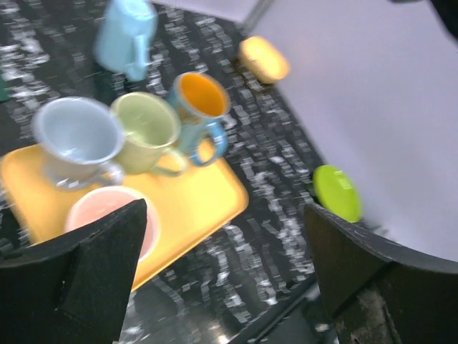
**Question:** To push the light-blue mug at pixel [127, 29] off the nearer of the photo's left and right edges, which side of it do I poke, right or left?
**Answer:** right

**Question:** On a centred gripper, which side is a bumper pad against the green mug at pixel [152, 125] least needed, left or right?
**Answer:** right

